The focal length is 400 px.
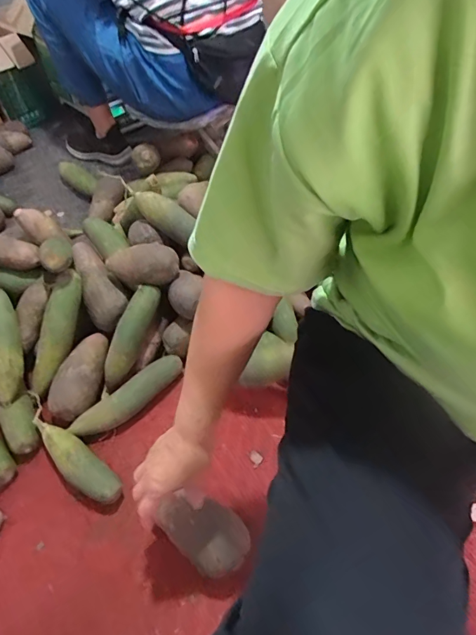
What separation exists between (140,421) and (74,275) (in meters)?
0.300

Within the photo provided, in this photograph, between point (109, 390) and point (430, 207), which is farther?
point (109, 390)

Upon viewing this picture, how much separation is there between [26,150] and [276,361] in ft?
3.922

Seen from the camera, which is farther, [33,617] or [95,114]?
[95,114]

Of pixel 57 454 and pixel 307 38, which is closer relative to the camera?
pixel 307 38

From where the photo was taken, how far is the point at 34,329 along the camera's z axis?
0.766 metres

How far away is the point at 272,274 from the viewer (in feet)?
1.032

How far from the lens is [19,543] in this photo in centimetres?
59.5

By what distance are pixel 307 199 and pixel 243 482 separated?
20.47 inches

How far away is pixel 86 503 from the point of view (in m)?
0.623

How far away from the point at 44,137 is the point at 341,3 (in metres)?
1.474

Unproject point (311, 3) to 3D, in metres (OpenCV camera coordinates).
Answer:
(0.034, -0.144, 0.184)

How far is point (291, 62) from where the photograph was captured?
0.637ft

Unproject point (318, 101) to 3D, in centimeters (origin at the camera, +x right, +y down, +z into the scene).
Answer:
(3.7, -10.0, 18.6)

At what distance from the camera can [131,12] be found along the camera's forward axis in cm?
88.7

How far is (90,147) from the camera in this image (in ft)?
4.204

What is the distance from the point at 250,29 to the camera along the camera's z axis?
94.1 cm

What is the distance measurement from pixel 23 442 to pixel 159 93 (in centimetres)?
82.0

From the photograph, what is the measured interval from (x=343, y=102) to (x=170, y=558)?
2.031 ft

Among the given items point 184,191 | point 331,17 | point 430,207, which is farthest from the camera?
point 184,191

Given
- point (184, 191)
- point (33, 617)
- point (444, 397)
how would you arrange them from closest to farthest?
point (444, 397)
point (33, 617)
point (184, 191)

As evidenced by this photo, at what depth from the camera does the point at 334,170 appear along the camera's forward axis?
0.202 m

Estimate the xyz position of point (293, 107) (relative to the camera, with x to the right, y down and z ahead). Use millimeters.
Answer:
(27, -102, 197)
